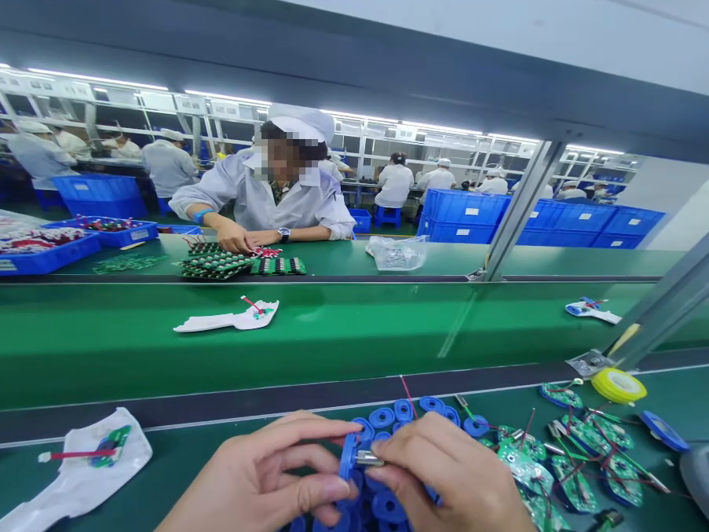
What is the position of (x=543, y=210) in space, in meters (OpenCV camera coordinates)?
(1.633, -0.636, 1.914)

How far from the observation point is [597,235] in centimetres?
215.8

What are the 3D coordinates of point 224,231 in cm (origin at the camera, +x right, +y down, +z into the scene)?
(-35.2, -12.4, 71.4)

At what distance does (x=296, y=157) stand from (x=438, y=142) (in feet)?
13.459

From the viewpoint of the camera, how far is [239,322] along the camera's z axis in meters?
0.448

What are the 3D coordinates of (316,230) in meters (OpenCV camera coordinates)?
(-0.135, -0.170, 0.905)

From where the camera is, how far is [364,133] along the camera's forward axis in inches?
129.91

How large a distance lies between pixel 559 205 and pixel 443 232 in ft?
3.516

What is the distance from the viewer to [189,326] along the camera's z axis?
0.438m

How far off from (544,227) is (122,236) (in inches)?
104.95

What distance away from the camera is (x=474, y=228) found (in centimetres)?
191.0

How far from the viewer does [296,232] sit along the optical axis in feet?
2.938

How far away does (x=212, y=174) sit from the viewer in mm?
867

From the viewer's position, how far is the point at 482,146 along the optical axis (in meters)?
3.589

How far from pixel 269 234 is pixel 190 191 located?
30.1cm

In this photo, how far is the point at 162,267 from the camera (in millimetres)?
647
